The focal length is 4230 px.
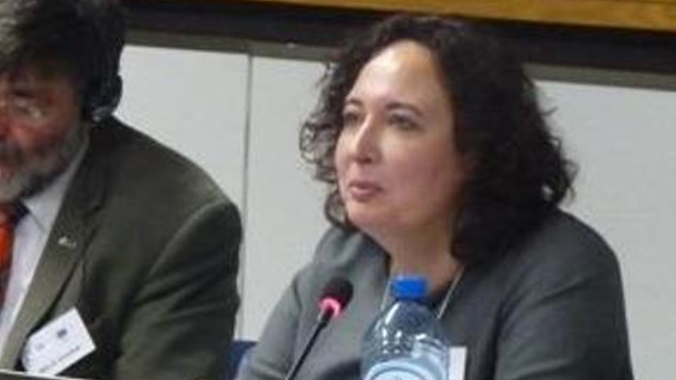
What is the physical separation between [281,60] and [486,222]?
3.00 meters

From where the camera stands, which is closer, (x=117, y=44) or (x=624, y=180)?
(x=117, y=44)

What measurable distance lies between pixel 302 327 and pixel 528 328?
449mm

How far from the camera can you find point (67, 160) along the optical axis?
20.5 ft

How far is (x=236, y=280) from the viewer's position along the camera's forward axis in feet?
21.0

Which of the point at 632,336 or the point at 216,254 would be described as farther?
the point at 632,336

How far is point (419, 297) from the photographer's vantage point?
5558 mm

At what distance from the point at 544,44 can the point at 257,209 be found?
81 cm

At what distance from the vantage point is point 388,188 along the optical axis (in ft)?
18.3

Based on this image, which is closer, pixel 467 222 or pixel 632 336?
pixel 467 222

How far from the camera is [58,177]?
20.5ft

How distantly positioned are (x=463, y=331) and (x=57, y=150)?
2.89 ft

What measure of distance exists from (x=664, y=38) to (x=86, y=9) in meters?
2.17

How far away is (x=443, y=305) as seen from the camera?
18.4 feet

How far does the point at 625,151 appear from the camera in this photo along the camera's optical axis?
27.2 ft

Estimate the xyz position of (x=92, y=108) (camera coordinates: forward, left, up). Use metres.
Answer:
(6.26, 0.36, 0.12)

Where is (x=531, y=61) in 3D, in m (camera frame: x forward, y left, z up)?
(8.28, -0.38, 0.25)

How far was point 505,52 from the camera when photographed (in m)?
5.84

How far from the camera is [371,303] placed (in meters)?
5.77

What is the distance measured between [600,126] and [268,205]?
0.82m

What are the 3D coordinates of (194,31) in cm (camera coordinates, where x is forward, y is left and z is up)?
(869, 30, 32)
